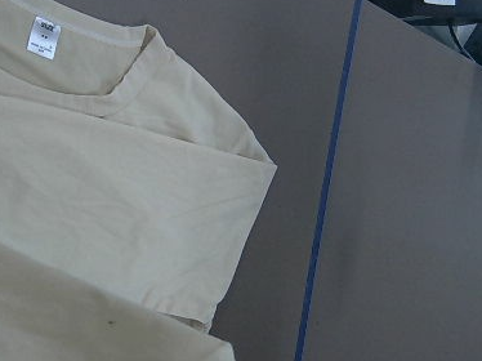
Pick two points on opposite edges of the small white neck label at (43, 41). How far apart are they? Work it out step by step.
Physical span ≈ 2.5 cm
Edge pixels: (39, 54), (50, 21)
Apparent span = √((50 − 39)² + (54 − 21)²) = 35 px
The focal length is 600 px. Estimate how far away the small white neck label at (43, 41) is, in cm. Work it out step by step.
Distance = focal length × physical span / apparent span = 600 × 2.5 / 35 = 42.9 cm
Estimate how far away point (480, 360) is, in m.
0.827
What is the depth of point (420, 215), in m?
0.722
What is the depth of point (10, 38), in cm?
41.4
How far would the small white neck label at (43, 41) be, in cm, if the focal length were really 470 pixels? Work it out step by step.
Distance = focal length × physical span / apparent span = 470 × 2.5 / 35 = 33.6 cm
